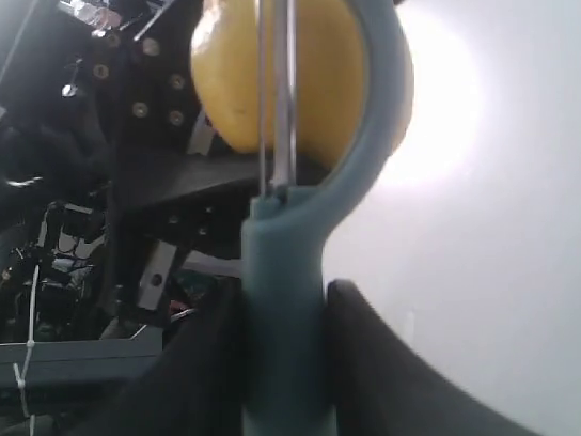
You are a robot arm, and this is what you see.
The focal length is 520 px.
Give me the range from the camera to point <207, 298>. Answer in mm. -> 105 mm.
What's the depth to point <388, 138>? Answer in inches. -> Maybe 4.1 in.
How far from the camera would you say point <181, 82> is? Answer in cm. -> The camera is 18.6 cm from point <181, 82>.
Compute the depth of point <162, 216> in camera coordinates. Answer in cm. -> Estimated at 17.2 cm.
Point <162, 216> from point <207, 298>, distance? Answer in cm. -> ~7.4 cm
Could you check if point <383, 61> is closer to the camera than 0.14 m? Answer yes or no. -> yes
